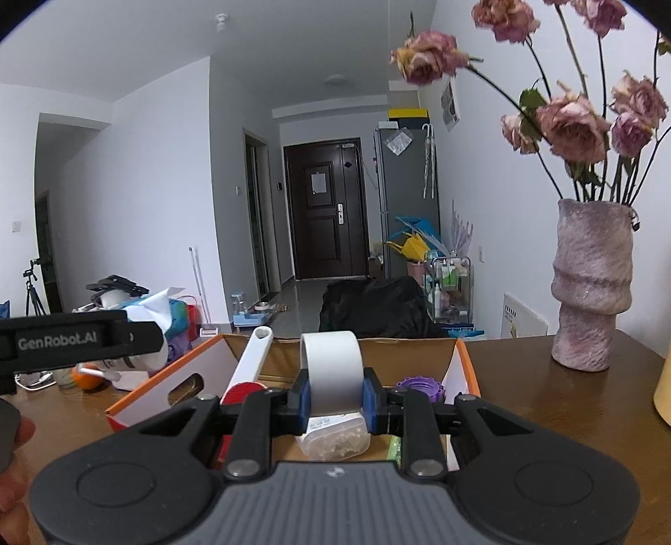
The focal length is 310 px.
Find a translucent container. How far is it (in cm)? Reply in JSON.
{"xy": [336, 437], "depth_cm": 26.0}
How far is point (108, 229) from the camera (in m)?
2.656
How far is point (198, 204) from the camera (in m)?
2.514
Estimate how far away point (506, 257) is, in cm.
128.2
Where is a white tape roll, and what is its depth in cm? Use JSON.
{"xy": [331, 356], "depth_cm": 13.0}
